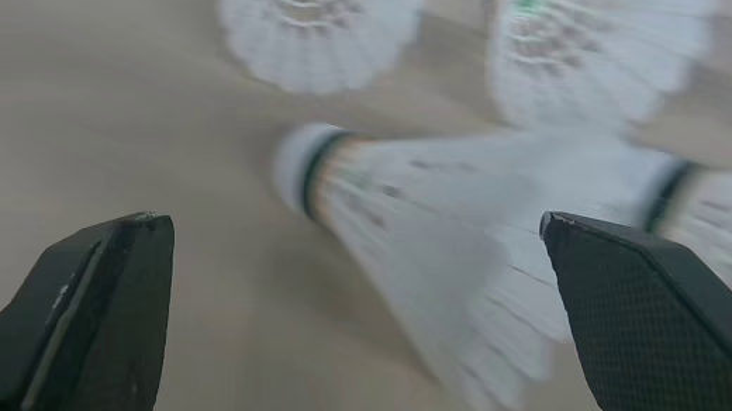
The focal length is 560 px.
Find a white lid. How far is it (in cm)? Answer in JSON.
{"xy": [301, 142], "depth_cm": 16.2}
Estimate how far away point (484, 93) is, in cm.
19.6
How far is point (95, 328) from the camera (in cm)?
6.3
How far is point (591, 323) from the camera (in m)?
0.086
